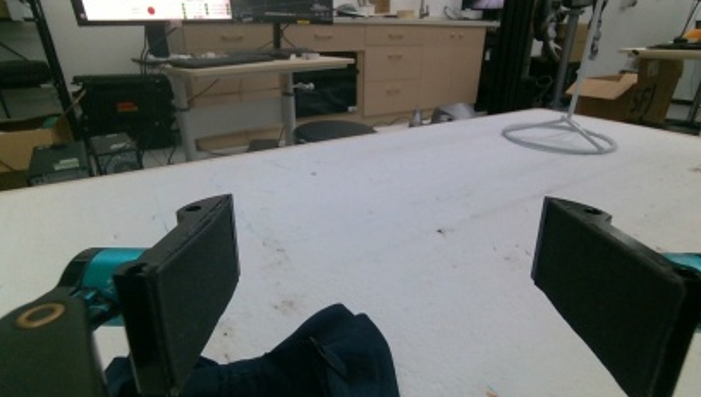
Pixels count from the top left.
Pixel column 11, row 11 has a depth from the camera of 2.24 meters.
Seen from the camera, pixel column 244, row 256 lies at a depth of 0.24 meters.
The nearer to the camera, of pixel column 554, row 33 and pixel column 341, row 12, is pixel column 341, row 12.
